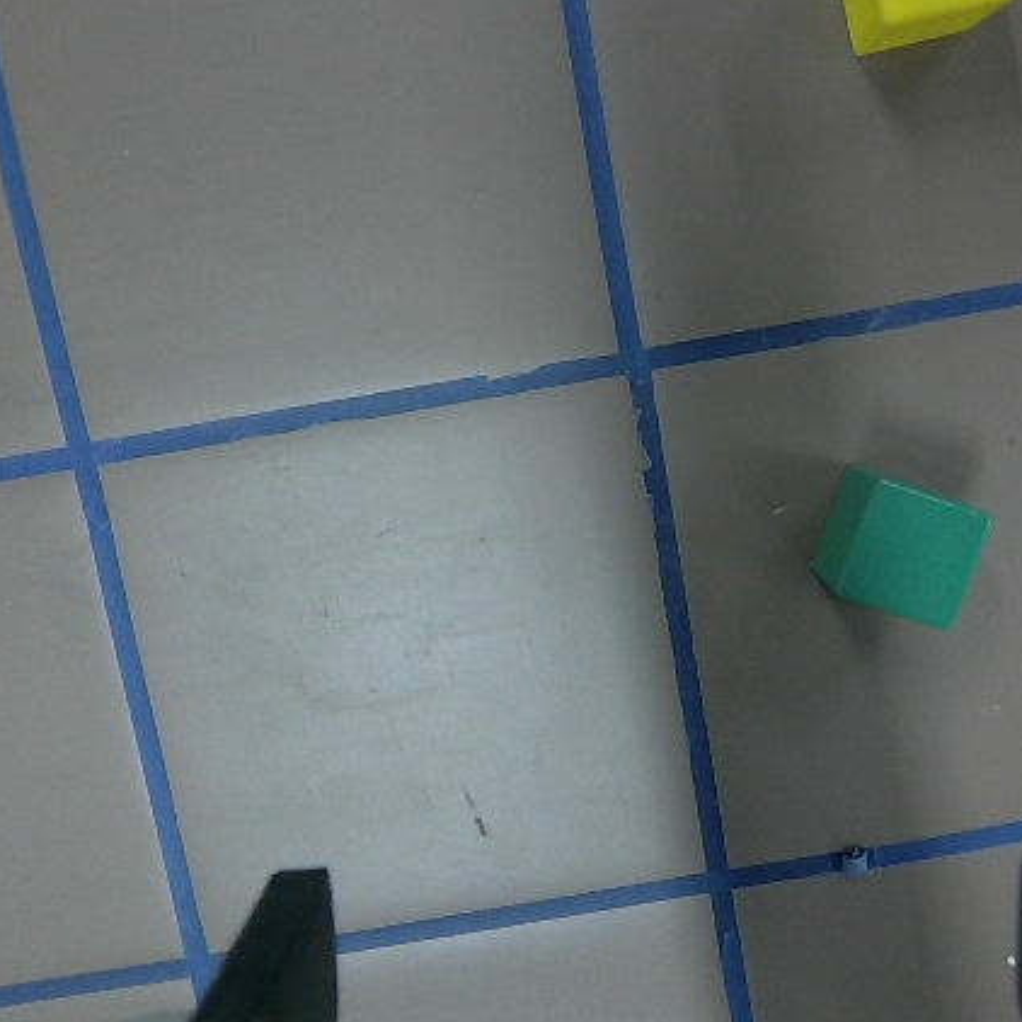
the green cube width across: 6 centimeters
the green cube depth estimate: 45 centimeters
